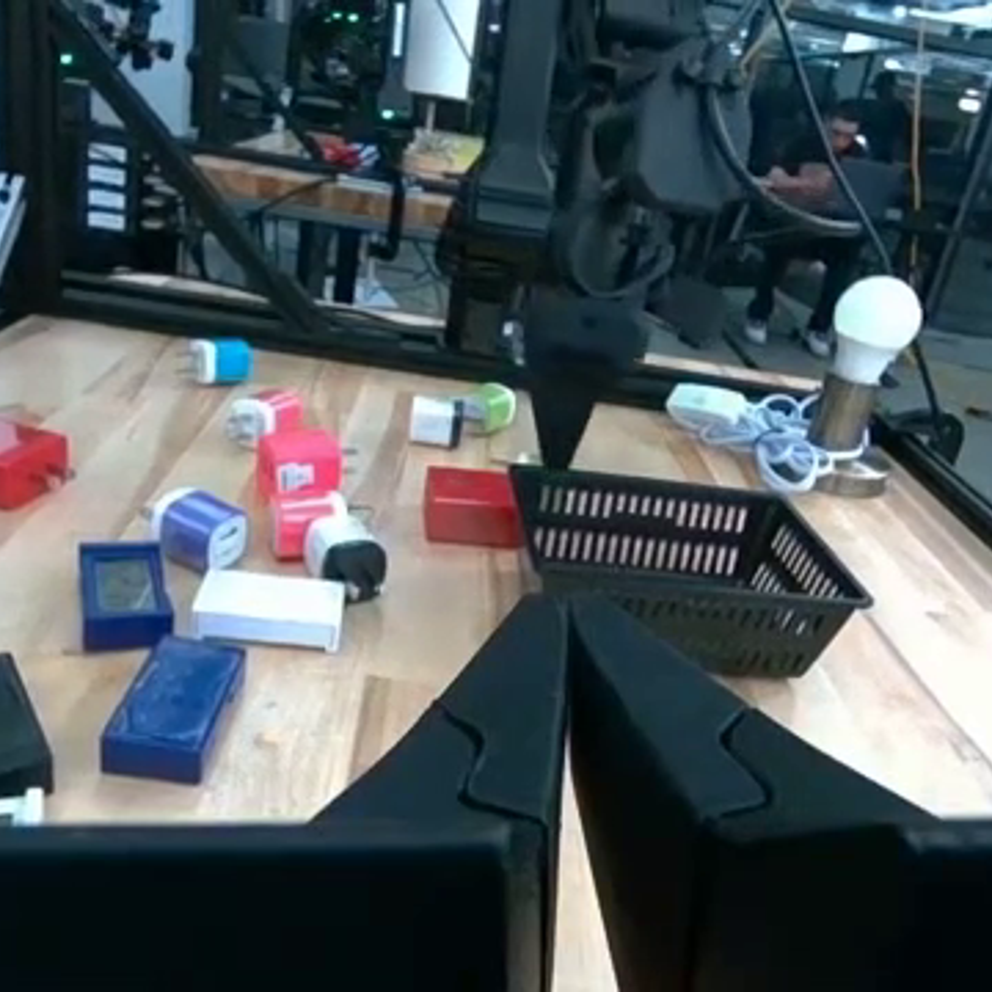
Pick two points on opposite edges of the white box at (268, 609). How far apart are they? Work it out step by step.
Real size ≈ 6.1 cm
Opposite edges: (194, 601), (339, 617)
Size in the image = √((339 - 194)² + (617 - 601)²) = 146 px
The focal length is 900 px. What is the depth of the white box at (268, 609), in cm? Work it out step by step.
Depth = focal length × real size / size in the image = 900 × 6.1 / 146 = 37.6 cm
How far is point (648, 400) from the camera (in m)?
0.774
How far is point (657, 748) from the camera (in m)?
0.069
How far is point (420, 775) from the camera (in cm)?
6.4
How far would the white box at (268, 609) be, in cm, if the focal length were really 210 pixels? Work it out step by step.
Depth = focal length × real size / size in the image = 210 × 6.1 / 146 = 8.8 cm
